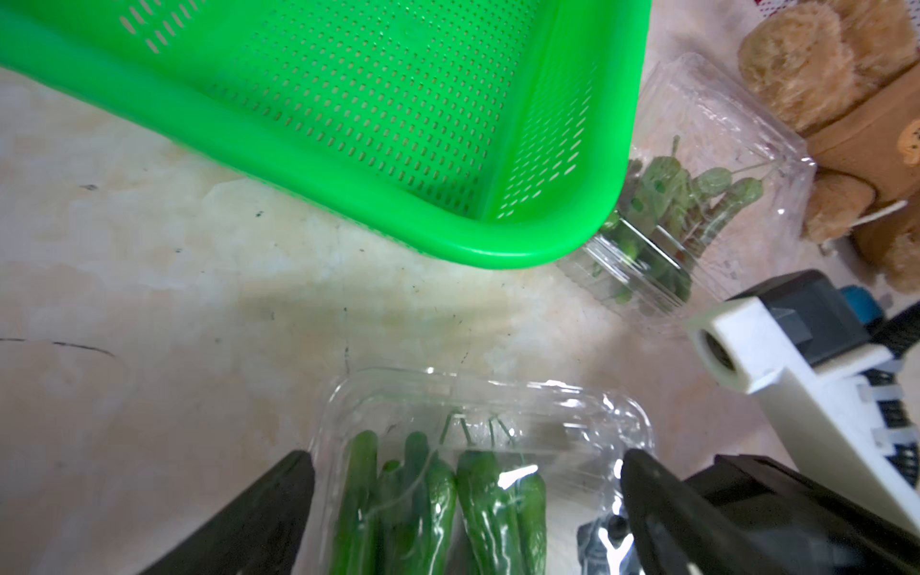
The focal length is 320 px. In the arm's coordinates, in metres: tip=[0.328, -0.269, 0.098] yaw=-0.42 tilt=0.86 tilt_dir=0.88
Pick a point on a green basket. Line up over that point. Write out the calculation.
Green basket: pixel (442, 118)
Going straight down, the gripper lands at: (415, 440)
Error right in the picture ~ 0.008 m
Error up in the picture ~ 0.198 m
Picture right, in the arm's axes = (cos(yaw), sin(yaw)) = (cos(-0.42), sin(-0.42)) = (0.913, -0.408)
Picture up, in the arm's axes = (-sin(yaw), cos(yaw)) = (0.408, 0.913)
Move = error right * picture right + error up * picture up = 0.008 * (0.913, -0.408) + 0.198 * (0.408, 0.913) = (0.088, 0.178) m
New position = tip + move = (0.328, -0.269) + (0.088, 0.178) = (0.416, -0.091) m
Length of the move = sqrt(0.088**2 + 0.178**2) = 0.199 m
Lined up already (within 0.02 m)? 0.199 >= 0.02, so no
